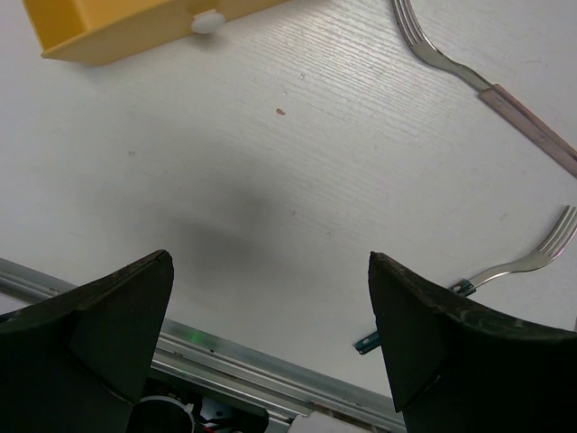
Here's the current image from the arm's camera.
Could you check which is nearer to the camera, the spot at [100, 399] or the spot at [469, 152]?
the spot at [100, 399]
How far back from the lens is the spot at [50, 80]? [cm]
~26.2 centimeters
What is the Euclidean distance between the spot at [29, 53] and the spot at [100, 399]? [cm]
~27.2 centimeters
What's the depth of the spot at [556, 212] in this frame? [cm]
~28.4 centimeters
For the spot at [37, 292] and the spot at [111, 126], whose distance to the camera is larger?
the spot at [37, 292]
What's the spatial distance between the spot at [111, 126] and the spot at [37, 292]? [cm]
~17.6 centimeters
How far does the spot at [29, 53] lie from the point of view of this shot? [cm]
~25.6 centimeters
